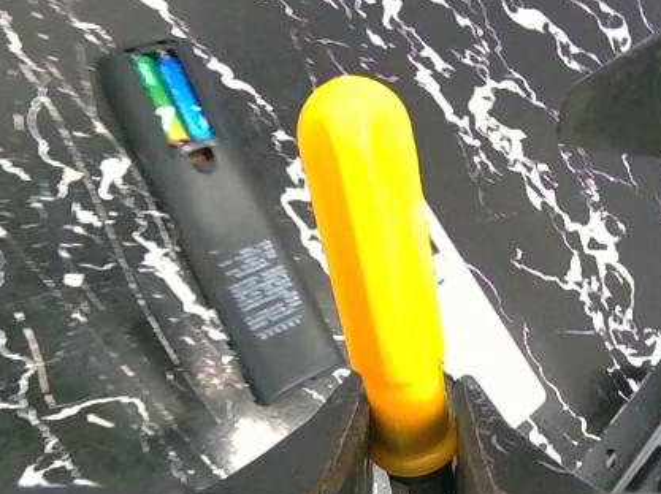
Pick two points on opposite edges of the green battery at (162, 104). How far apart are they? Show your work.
Actual size ≈ 4.5 cm
Edge pixels: (140, 56), (180, 144)
Size in pixels = sqrt((180 - 140)^2 + (144 - 56)^2) = 97 px
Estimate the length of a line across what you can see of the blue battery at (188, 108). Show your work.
Actual size ≈ 4.4 cm
Edge pixels: (164, 55), (203, 140)
Size in pixels = sqrt((203 - 164)^2 + (140 - 55)^2) = 94 px
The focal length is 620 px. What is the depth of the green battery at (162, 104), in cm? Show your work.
Depth = focal length * actual size / size in pixels = 620 * 4.5 / 97 = 28.8 cm
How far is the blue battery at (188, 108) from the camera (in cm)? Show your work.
Depth = focal length * actual size / size in pixels = 620 * 4.4 / 94 = 29.0 cm
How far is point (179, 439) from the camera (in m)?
0.28
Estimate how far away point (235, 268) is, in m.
0.29
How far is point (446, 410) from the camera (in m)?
0.12
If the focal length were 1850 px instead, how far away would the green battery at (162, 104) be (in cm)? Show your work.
Depth = focal length * actual size / size in pixels = 1850 * 4.5 / 97 = 85.8 cm
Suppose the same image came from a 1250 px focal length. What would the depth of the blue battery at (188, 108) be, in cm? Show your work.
Depth = focal length * actual size / size in pixels = 1250 * 4.4 / 94 = 58.5 cm
